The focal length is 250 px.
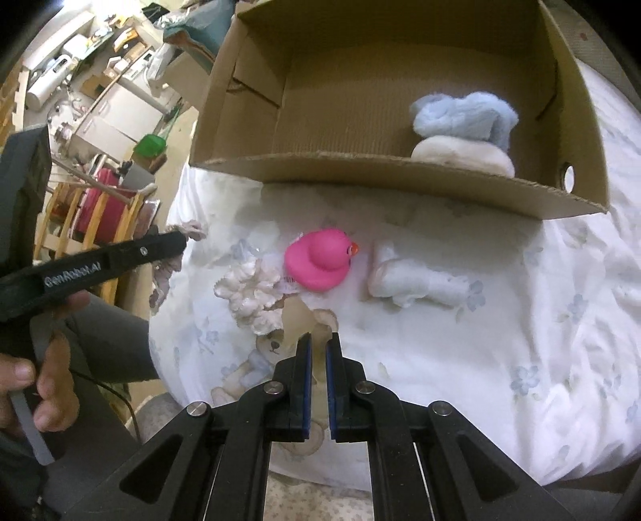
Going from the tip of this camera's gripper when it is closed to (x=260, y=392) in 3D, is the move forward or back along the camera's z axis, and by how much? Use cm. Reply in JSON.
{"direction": "back", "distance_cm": 5.4}

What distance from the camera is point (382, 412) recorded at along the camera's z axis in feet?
0.22

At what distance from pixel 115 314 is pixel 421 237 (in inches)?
15.84

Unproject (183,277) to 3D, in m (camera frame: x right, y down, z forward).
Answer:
(-0.159, 0.000, 0.259)

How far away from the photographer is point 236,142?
199 millimetres

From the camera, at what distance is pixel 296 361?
0.09 m

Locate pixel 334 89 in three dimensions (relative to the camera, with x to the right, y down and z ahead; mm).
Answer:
(17, -197, 203)

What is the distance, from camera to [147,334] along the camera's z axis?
0.999 ft

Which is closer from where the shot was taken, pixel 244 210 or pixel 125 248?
pixel 125 248

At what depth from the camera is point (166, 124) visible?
71.08 inches

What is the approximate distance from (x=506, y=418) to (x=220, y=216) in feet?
1.07

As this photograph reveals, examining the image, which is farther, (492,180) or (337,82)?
(337,82)

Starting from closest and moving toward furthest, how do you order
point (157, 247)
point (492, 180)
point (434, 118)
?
point (492, 180)
point (434, 118)
point (157, 247)

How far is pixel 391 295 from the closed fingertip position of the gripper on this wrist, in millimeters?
55

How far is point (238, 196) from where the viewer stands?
0.25m

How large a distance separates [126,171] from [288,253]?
1861 mm

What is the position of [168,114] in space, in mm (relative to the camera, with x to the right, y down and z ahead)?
(-1584, -1722, 1818)

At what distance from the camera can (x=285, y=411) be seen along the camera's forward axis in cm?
7.2

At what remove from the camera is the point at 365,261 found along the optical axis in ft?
0.61

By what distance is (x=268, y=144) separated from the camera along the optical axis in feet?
0.78

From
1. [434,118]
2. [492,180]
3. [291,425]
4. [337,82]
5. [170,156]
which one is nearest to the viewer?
[291,425]

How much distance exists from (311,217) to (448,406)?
0.594ft

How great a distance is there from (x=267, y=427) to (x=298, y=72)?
327mm

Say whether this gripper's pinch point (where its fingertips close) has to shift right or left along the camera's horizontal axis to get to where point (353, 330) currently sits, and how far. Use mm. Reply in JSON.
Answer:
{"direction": "right", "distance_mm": 24}

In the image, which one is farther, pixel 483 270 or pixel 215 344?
pixel 215 344

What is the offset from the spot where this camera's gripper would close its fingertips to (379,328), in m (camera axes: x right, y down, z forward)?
(0.042, -0.001, 0.039)

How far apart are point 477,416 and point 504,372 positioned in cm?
3.5
